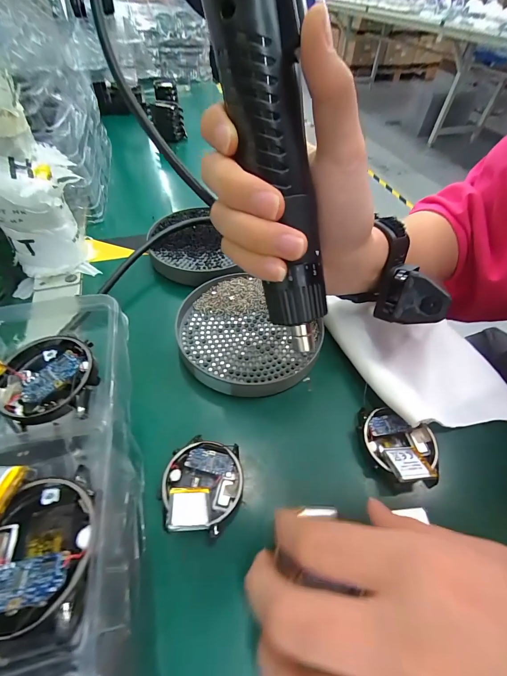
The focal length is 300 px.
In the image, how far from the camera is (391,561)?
0.103 meters

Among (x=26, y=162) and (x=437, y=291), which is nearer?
(x=437, y=291)

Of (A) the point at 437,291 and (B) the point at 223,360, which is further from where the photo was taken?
(B) the point at 223,360

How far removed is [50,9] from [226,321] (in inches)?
23.63

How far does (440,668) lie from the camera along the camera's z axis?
0.270ft

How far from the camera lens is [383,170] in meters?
2.316

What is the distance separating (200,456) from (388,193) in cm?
221.9

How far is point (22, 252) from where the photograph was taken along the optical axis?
277 mm

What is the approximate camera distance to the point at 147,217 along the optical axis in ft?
2.529

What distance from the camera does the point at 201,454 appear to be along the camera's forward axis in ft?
0.606

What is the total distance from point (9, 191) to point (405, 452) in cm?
33.5

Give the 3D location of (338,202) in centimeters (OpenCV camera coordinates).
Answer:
(4.4, -6.9, 15.6)

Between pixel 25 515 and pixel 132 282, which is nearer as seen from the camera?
pixel 25 515

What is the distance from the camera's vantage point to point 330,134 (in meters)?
0.142

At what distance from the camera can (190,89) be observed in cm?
75.9

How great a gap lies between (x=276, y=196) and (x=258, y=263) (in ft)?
0.102

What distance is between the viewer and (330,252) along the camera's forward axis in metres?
0.168

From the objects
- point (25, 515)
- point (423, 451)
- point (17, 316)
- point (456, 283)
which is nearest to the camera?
point (25, 515)

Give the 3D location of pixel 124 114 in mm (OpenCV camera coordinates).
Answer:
(-258, -449, 611)

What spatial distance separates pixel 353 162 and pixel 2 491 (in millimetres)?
200

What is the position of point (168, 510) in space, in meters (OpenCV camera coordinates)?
(-0.046, 0.092, 0.162)

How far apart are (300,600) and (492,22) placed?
2614 millimetres

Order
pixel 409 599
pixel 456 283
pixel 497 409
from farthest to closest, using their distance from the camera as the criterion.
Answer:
pixel 456 283 → pixel 497 409 → pixel 409 599
